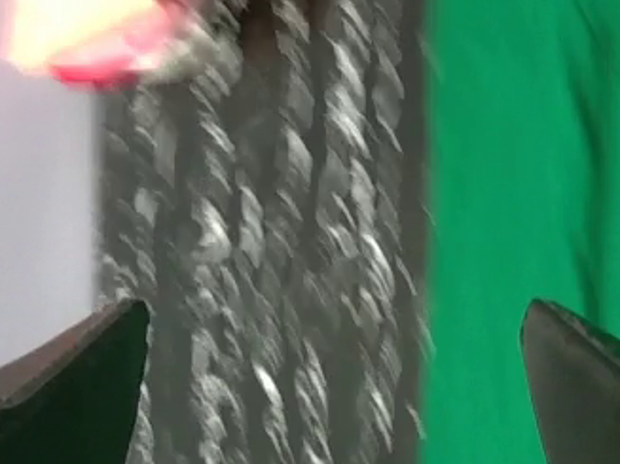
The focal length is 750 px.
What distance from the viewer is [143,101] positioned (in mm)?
726

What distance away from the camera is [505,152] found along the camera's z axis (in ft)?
1.329

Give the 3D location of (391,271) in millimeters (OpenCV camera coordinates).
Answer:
(54, 26, 486)

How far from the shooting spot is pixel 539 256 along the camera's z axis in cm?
38.6

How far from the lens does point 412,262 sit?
472 mm

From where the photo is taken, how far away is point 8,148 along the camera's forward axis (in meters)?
0.805

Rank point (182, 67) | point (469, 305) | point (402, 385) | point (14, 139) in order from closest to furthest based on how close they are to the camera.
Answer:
1. point (469, 305)
2. point (402, 385)
3. point (182, 67)
4. point (14, 139)

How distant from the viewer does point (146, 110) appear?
0.720 m

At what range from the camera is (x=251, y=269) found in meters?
0.606

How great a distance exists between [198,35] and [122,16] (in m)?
0.077

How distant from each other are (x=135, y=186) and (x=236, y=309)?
19.8 centimetres

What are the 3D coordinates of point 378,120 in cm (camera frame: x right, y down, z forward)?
(4.5, -7.4, 48.6)

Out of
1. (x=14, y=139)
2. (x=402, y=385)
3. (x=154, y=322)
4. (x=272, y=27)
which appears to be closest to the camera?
(x=402, y=385)

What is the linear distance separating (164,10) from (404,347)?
31.9 cm

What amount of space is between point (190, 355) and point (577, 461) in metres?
0.594

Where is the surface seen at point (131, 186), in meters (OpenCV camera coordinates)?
(-0.178, -0.046, 0.754)

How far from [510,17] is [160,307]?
1.492 feet

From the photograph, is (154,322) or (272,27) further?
(154,322)

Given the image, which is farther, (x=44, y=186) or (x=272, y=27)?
(x=44, y=186)

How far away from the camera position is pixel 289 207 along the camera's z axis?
0.563 meters

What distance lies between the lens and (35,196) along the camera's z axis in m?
0.830

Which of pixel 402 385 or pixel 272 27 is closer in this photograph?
pixel 402 385

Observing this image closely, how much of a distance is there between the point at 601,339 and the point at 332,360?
1.401 ft
